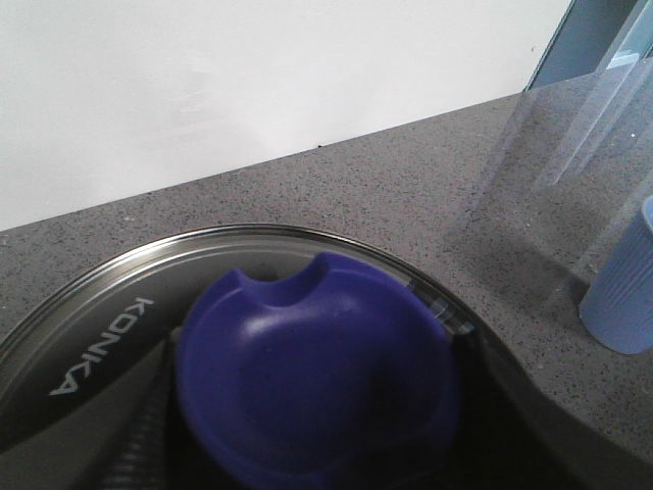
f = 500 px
**Question:** Depth of point (420, 472) from the viewer?
**Answer:** 3.7 inches.

**Question:** Where along the depth axis is point (535, 117), counting from the camera?
**Answer:** 24.9 inches.

**Question:** depth from camera for point (166, 334)
**Answer:** 4.0 inches.

**Question:** Report the depth difference of point (507, 114) with respect to point (91, 209).
**Answer:** 9.9 inches.

**Question:** Find which of point (236, 298) and point (139, 415) lies farther from the camera.
**Answer:** Point (236, 298).

